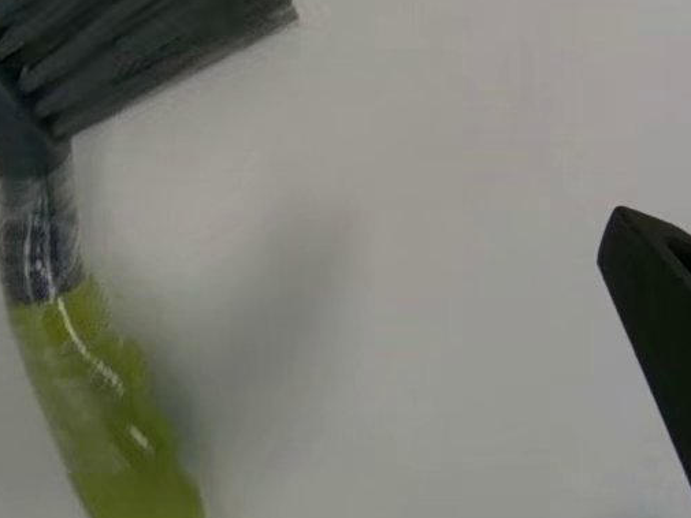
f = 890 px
| point 520,29 vs point 218,440 nearer | point 520,29 |
| point 260,48 depth (from camera) | 21.2 cm |
| point 445,293 depth (from camera) | 22.9 cm |
| depth of point 240,205 | 22.4 cm |
| point 561,336 range from camera | 23.1 cm |
| point 252,211 distance from viewpoint | 22.4 cm |
